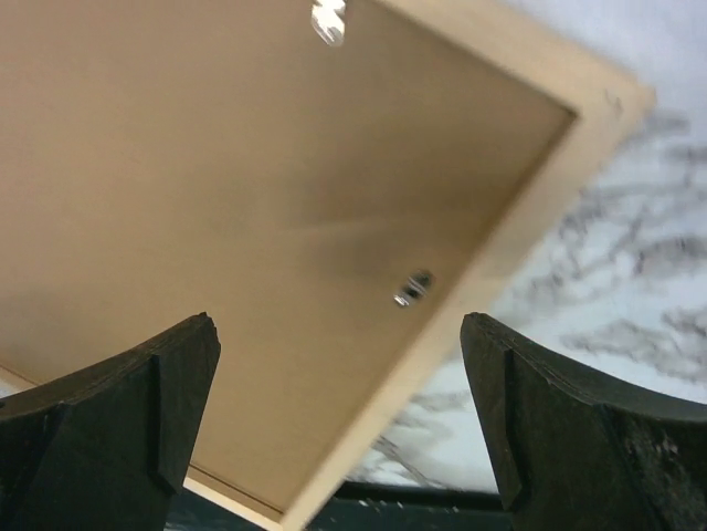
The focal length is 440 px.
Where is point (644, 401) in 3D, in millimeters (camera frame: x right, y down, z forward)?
(49, 23, 73)

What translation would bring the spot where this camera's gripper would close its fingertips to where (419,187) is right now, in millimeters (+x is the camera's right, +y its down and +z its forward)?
(32, -53, 32)

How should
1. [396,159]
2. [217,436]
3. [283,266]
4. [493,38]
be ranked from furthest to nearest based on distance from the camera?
[217,436] > [283,266] > [396,159] > [493,38]

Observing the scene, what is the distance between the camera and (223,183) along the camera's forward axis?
200 millimetres

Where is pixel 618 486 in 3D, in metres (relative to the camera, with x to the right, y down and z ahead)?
(0.038, 0.032, 0.063)

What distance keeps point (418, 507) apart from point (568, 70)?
26.8 cm

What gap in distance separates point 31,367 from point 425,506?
0.967 ft

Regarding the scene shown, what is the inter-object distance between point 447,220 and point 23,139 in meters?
0.213

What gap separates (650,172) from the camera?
158 millimetres

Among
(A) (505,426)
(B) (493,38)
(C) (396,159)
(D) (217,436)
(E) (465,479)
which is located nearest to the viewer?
(A) (505,426)

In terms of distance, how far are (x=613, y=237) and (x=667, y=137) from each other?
1.59 inches

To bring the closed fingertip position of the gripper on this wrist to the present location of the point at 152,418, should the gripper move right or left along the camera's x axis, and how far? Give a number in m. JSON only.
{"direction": "left", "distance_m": 0.042}

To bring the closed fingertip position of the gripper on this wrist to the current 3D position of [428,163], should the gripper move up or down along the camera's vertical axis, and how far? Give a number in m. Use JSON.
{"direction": "up", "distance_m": 0.062}

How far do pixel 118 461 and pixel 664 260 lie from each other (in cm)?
19.7

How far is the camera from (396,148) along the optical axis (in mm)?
176

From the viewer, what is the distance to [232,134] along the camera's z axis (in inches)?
7.41

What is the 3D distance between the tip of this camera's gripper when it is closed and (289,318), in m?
0.083

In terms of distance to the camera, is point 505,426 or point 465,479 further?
point 465,479

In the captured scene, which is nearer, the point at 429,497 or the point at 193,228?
the point at 193,228

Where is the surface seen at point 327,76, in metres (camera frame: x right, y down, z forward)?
(-0.011, -0.074, 0.168)

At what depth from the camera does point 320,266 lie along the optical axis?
21.0 cm

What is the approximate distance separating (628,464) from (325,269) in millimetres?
162

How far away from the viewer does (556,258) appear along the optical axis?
0.182m

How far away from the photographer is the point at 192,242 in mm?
220

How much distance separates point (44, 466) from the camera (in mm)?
67

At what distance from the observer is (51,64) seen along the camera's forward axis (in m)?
0.192

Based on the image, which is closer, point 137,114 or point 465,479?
point 137,114
